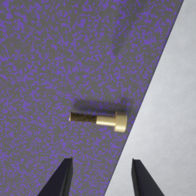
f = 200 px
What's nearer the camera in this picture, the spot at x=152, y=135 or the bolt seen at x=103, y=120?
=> The bolt seen at x=103, y=120
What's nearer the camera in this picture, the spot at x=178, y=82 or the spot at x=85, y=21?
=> The spot at x=85, y=21
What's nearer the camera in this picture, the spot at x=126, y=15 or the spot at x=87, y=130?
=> The spot at x=126, y=15
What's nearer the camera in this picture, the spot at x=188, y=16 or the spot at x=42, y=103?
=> The spot at x=42, y=103
